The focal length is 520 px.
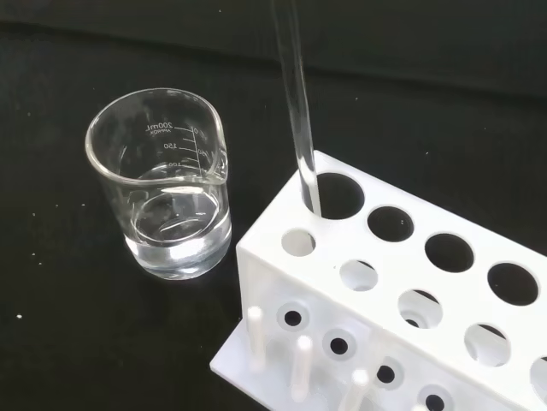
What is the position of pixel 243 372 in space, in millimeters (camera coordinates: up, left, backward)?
(-90, 18, -283)

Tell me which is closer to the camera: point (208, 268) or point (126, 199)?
point (126, 199)

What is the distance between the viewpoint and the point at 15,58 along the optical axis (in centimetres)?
44.6

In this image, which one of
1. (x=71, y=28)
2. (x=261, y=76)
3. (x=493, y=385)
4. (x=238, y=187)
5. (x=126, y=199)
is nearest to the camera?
(x=493, y=385)

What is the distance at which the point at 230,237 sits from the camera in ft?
1.083

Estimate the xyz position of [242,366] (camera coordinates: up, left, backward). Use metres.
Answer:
(-0.087, 0.018, -0.285)

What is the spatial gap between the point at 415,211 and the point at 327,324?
0.300 feet

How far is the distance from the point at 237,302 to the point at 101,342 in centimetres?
8.0

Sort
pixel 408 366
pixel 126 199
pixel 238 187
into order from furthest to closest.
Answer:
pixel 238 187 > pixel 408 366 > pixel 126 199

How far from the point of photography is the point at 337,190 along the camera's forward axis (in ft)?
0.866

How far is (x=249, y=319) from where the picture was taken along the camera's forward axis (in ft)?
0.774

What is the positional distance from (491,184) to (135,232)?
0.801ft

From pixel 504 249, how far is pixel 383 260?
0.179ft

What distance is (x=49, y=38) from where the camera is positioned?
462mm

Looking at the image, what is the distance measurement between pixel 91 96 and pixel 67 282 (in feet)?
0.548

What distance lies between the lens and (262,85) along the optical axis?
16.88 inches

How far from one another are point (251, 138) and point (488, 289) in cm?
22.1

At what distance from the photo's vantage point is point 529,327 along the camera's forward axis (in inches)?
8.37

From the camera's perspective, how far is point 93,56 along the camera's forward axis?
1.472 feet

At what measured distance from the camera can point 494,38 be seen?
0.466 meters

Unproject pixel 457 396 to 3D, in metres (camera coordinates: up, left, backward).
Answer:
(-0.098, -0.093, -0.271)

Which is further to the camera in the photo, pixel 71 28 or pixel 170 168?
pixel 71 28

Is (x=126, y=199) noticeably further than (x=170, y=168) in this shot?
No
